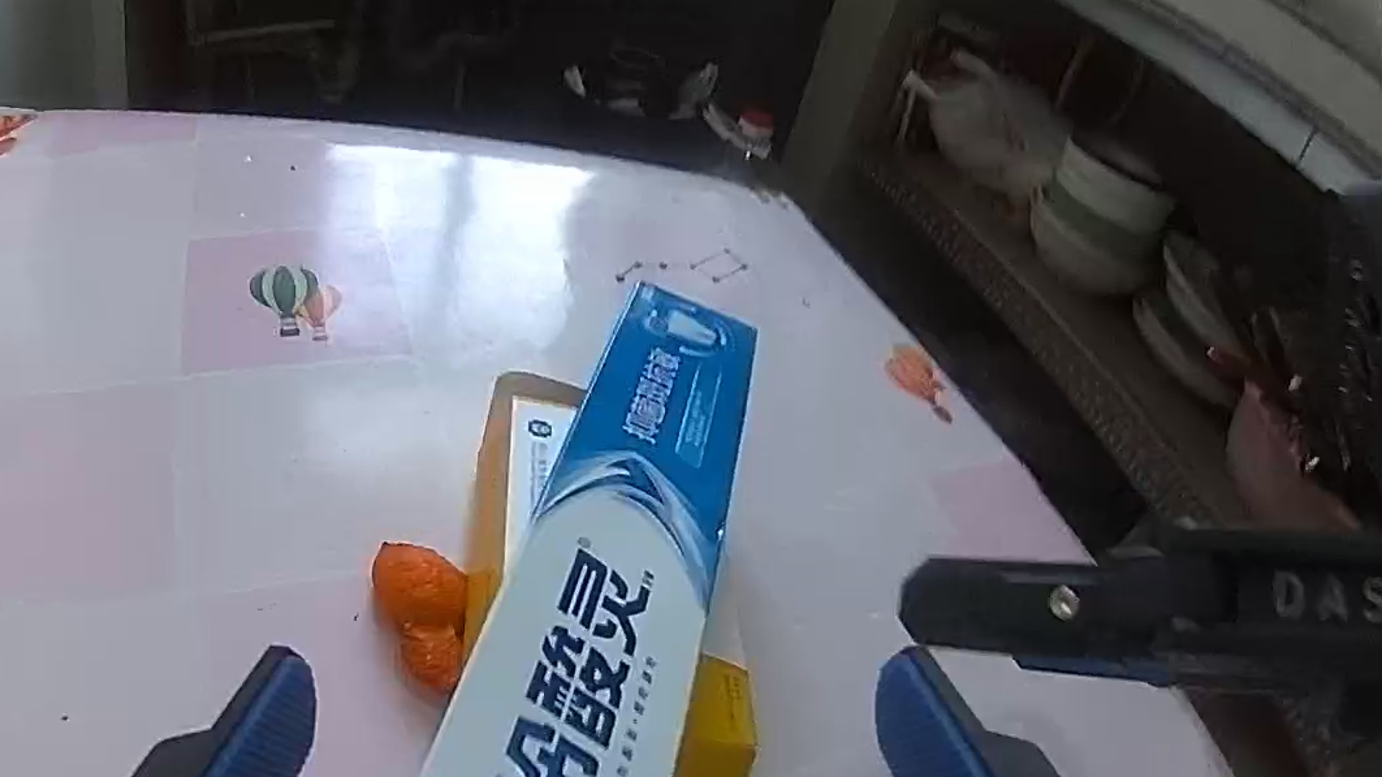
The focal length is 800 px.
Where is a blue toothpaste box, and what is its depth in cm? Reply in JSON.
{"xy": [599, 604], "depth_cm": 15.6}
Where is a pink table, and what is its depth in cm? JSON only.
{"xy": [91, 385], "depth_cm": 26.0}
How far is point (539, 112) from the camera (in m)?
1.13
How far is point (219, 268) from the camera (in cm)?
32.0
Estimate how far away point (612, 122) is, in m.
1.07
